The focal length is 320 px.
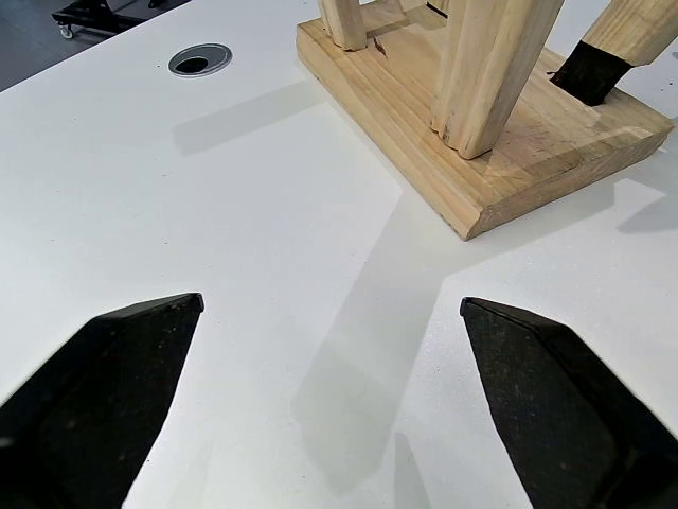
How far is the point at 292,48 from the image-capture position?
12.02 inches

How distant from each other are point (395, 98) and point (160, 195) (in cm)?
17.0

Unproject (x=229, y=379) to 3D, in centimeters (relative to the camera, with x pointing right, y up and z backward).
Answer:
(-5.2, -4.8, -15.2)

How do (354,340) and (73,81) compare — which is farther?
(73,81)

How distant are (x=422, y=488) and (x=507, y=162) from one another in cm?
16.7

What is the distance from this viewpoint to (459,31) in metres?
0.14

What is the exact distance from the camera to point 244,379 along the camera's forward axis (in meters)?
0.15

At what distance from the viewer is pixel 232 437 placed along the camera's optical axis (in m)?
0.14

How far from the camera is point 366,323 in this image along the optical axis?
0.16 m

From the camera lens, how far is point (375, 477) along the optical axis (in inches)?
5.10

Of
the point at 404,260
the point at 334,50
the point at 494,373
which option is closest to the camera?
the point at 494,373

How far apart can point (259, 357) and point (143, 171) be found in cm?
16.8

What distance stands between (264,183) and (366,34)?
141mm

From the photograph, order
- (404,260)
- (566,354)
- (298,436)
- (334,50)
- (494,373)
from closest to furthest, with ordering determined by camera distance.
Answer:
(566,354)
(494,373)
(298,436)
(404,260)
(334,50)

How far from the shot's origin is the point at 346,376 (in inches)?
5.91

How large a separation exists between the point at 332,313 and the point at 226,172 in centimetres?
13.2

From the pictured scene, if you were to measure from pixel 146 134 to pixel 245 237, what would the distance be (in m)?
0.14

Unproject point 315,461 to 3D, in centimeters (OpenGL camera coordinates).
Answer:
(-1.0, -7.6, -13.3)

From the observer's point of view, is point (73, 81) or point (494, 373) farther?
point (73, 81)

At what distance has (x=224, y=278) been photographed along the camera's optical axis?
0.18 m

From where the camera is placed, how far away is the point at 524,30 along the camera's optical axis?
4.60 inches

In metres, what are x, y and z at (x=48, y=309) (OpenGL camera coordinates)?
(-0.159, -0.017, -0.175)

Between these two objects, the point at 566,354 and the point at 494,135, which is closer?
the point at 566,354
